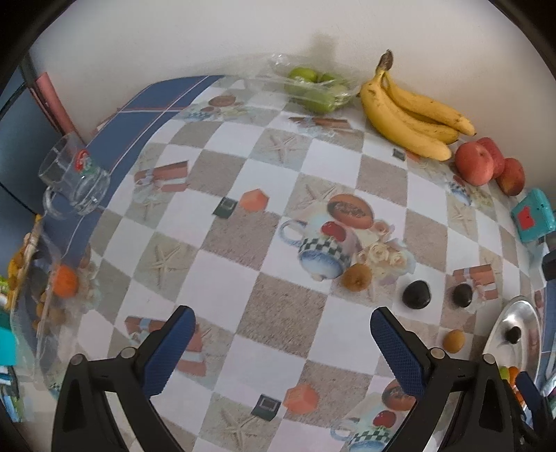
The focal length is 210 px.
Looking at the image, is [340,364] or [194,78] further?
[194,78]

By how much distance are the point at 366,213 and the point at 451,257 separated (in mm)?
125

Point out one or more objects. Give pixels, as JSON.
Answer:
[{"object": "orange", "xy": [64, 282]}, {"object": "glass mug", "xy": [75, 177]}]

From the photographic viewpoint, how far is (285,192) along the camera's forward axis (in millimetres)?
230

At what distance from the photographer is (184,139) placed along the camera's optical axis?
0.262 meters

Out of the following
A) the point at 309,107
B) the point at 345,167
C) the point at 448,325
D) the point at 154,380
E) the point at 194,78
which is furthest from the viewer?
the point at 194,78

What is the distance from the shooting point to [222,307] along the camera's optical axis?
18.6 centimetres

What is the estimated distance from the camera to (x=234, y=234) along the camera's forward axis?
0.213 metres

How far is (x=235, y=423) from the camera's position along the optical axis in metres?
0.142

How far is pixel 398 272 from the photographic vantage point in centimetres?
19.5

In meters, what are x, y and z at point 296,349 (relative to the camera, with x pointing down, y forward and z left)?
(0.091, 0.171, -0.013)

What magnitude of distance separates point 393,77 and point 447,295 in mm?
373

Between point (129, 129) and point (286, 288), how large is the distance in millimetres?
429

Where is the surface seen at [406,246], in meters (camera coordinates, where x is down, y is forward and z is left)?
(0.002, 0.205, -0.136)

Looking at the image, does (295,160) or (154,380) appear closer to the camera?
(154,380)

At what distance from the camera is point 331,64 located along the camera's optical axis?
0.286 m

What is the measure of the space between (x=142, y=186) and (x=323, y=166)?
241 mm

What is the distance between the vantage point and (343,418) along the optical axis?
142 mm
